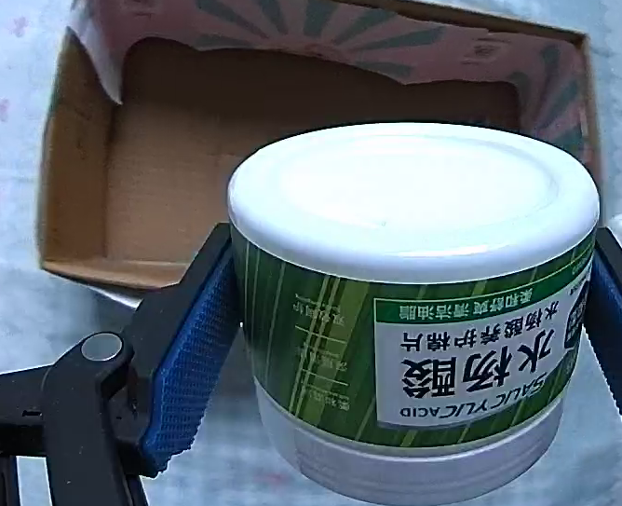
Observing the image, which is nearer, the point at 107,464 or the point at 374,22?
the point at 107,464

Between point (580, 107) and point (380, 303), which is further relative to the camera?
point (580, 107)

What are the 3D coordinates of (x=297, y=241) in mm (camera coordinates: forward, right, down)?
(80, -2, -2)

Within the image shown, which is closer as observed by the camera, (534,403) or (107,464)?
(107,464)

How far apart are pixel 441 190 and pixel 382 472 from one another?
0.160 feet

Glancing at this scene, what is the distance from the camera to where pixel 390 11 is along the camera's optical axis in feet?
0.979

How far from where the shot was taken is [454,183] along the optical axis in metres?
0.092

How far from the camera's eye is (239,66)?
0.368 metres

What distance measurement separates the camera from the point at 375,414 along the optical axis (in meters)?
0.085

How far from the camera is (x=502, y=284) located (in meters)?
0.074

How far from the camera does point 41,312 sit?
0.353 m

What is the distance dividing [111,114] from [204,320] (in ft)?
0.973

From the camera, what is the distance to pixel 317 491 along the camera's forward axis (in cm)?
37.4

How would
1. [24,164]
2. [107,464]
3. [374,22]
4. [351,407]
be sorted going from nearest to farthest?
[107,464]
[351,407]
[374,22]
[24,164]

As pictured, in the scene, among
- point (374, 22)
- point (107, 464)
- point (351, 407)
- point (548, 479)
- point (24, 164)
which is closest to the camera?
point (107, 464)

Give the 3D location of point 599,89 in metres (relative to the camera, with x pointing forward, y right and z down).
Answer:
(0.413, 0.235, -0.126)

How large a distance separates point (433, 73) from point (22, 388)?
34.5cm

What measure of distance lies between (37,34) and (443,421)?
379 millimetres

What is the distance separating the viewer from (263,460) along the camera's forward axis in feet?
1.214

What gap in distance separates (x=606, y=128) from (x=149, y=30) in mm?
359

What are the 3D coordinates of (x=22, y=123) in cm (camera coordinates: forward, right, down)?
(35.0, -19.8, -7.3)

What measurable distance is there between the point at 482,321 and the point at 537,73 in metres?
0.339

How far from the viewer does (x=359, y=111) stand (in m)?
0.380
